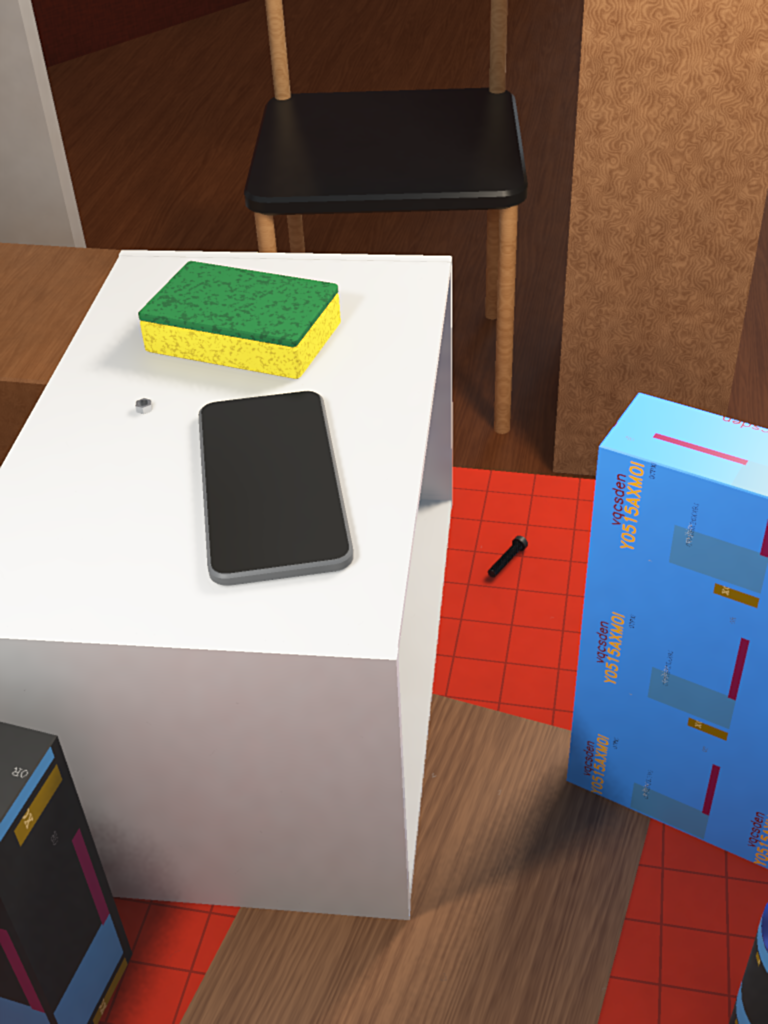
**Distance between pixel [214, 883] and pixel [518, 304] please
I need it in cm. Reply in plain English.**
Straight line: 187.2 cm.

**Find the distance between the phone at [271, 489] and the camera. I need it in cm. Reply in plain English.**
It's roughly 66.1 cm from the lens.

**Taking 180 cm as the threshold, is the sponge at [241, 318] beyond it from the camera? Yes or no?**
no

